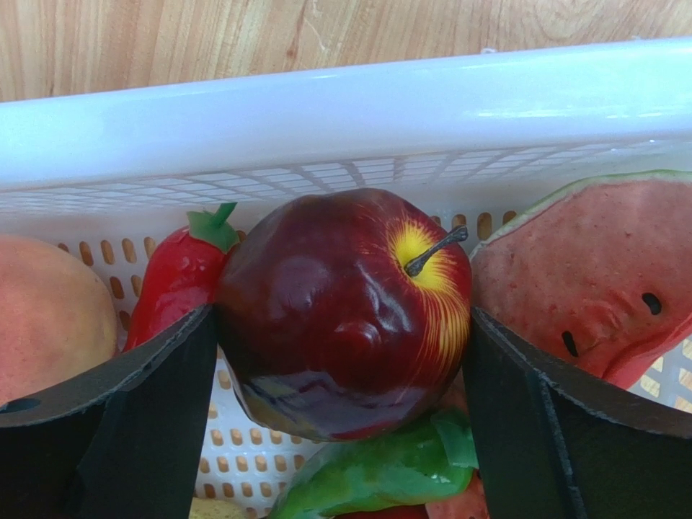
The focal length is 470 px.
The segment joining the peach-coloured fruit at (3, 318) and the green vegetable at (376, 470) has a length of 11.8 centimeters.
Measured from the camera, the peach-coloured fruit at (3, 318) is 13.3 centimeters away.
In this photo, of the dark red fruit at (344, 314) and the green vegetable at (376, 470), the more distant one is the green vegetable.
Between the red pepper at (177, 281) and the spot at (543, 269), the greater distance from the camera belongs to the red pepper at (177, 281).
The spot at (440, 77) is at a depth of 7.1 centimeters.
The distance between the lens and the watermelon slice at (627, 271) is 10.7 centimeters.
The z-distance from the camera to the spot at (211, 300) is 14.4 centimeters.
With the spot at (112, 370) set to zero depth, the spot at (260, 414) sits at 4.0 centimeters.
